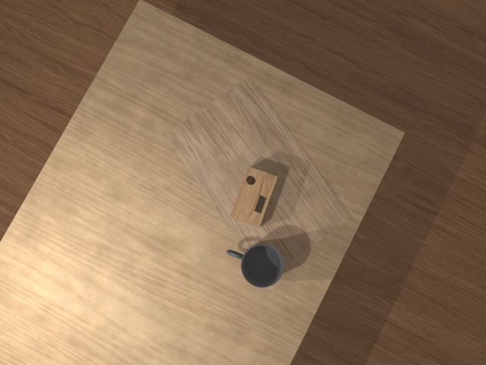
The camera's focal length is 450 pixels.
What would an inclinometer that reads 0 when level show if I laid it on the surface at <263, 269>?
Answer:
around 0°
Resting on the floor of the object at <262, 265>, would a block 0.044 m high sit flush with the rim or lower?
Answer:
yes
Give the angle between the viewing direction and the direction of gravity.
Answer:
around 6°
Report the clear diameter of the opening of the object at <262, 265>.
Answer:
around 0.093 m
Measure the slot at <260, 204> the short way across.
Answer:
around 0.017 m
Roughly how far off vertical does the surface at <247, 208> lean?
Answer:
around 90°
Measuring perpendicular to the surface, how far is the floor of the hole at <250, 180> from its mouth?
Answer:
around 0.029 m
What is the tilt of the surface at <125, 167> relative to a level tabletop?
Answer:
around 0°
